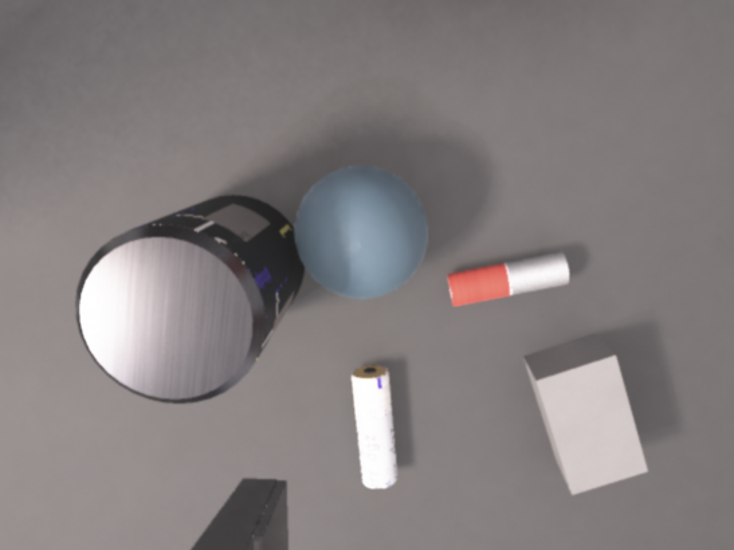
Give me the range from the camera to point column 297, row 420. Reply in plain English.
Its depth is about 0.371 m.

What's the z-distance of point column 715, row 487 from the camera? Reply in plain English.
It's 0.367 m away.

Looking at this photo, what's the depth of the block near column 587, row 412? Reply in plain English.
That's 0.321 m.

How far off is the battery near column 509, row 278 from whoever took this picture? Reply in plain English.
About 0.324 m from the camera.

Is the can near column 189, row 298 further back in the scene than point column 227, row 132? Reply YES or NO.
NO

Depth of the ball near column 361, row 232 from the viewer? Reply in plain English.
Maybe 0.273 m.

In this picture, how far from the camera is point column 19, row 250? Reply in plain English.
Maybe 0.354 m.

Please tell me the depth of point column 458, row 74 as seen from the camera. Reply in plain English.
Approximately 0.317 m.

